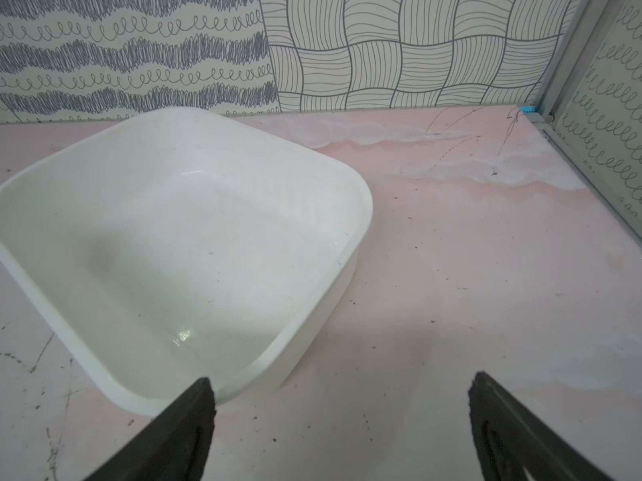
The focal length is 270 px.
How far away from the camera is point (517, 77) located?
0.358 m

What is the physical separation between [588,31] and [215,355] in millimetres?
516

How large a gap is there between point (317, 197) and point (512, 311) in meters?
0.163

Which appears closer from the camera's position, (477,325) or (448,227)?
(477,325)

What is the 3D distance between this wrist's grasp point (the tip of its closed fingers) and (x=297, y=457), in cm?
7.8

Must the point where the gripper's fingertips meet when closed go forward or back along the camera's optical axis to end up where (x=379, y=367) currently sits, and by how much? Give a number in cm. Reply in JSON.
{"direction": "forward", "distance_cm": 7.1}

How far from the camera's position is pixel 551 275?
0.192 m

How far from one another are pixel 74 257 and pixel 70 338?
0.151 m

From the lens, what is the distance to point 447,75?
363 mm

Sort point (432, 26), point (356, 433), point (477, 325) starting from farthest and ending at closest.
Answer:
point (432, 26), point (477, 325), point (356, 433)

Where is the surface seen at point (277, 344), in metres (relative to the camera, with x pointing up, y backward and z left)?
(-0.041, -0.116, 0.018)

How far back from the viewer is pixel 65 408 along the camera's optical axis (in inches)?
6.73

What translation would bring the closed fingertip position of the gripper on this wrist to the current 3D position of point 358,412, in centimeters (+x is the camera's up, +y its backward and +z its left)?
(-4.2, -5.8, -1.5)

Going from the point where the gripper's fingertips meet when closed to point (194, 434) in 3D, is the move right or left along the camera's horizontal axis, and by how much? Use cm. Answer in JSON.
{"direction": "left", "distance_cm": 4.6}

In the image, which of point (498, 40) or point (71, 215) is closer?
point (71, 215)

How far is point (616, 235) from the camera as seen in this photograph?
0.207m

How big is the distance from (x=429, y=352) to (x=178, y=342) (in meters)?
0.166

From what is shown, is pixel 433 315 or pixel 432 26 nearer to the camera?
pixel 433 315

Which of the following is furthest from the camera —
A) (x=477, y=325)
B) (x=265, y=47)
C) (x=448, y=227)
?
(x=265, y=47)

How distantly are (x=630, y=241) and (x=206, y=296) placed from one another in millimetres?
340

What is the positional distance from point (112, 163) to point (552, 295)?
37.7 centimetres

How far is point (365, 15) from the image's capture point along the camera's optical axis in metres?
0.323

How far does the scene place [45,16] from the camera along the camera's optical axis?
0.350 meters

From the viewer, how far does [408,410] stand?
0.496 ft

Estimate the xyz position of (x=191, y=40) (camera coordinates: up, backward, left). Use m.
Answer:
(0.242, -0.356, 0.166)

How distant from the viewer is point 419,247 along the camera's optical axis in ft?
0.717

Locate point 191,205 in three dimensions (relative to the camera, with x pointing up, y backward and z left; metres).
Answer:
(0.033, -0.277, 0.127)
